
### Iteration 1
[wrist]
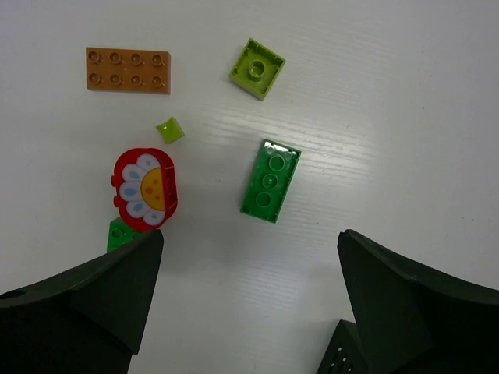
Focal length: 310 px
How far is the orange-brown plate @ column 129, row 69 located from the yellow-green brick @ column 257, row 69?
approximately 0.100 m


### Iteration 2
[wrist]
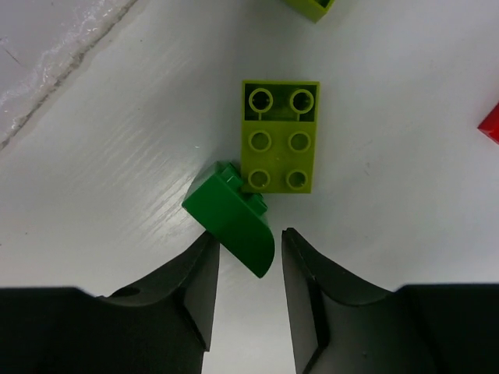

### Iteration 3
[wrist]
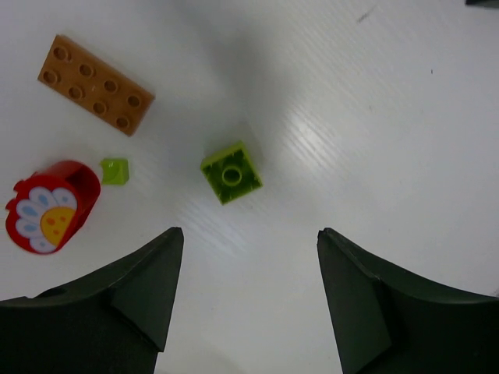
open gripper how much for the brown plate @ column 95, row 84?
approximately 0.032 m

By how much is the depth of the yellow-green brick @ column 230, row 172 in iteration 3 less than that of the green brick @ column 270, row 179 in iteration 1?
0.046 m

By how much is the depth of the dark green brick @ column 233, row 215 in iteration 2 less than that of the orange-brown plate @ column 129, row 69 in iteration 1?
0.113 m

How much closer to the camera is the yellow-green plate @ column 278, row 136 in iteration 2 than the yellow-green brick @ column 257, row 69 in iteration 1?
0.114 m

